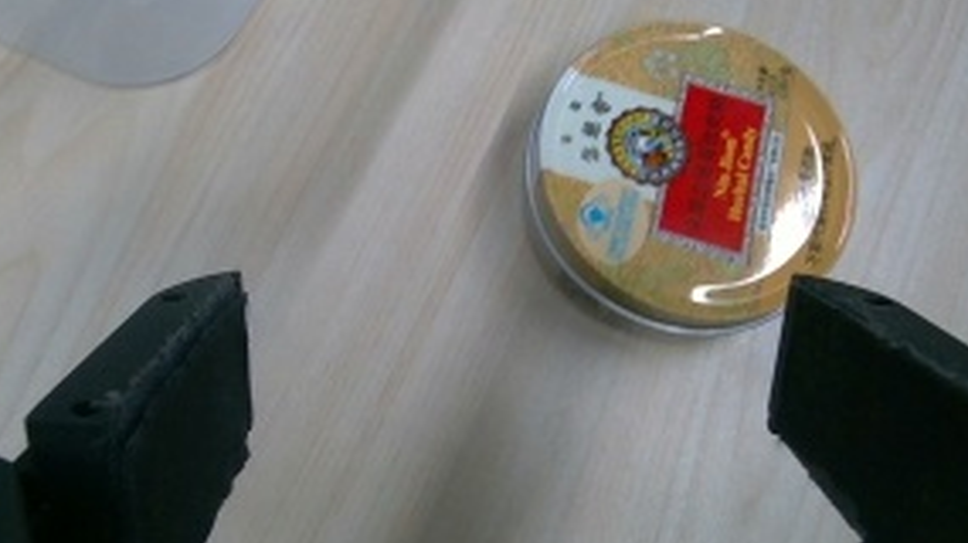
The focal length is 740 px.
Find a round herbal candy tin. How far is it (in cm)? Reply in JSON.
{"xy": [691, 164], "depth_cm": 15.6}
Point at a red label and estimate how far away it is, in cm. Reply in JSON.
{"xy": [704, 212], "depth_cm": 15.4}
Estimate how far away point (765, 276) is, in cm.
15.1
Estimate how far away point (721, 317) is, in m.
0.148
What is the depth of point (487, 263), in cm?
17.2
